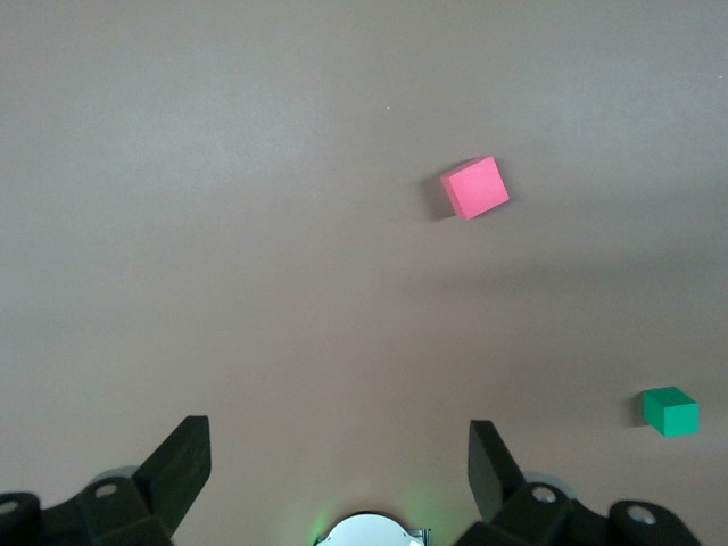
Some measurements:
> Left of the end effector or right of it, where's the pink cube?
With respect to the fingers, the pink cube is located on the right.
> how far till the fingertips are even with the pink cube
Ignoring sideways offset, the pink cube is ahead of the fingertips along the approach axis by 394 millimeters.
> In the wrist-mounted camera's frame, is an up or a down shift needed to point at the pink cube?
Per the wrist feed, pointing the jaws at the pink cube needs a move up.
